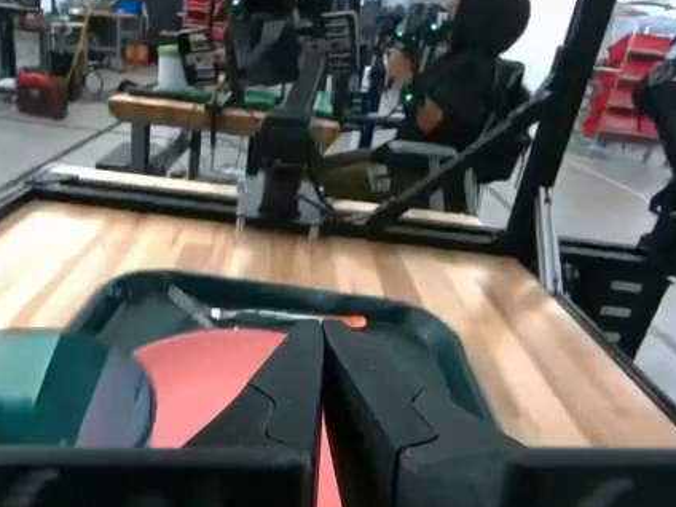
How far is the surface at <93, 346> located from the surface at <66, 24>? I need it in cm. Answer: 569.4 cm.
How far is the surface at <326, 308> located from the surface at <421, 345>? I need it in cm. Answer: 10.4 cm.
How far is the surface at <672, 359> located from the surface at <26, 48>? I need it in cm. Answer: 598.0 cm.
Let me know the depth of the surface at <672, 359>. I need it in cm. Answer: 248.6 cm.
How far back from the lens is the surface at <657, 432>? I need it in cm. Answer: 47.5 cm.
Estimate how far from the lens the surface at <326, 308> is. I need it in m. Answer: 0.552 m.
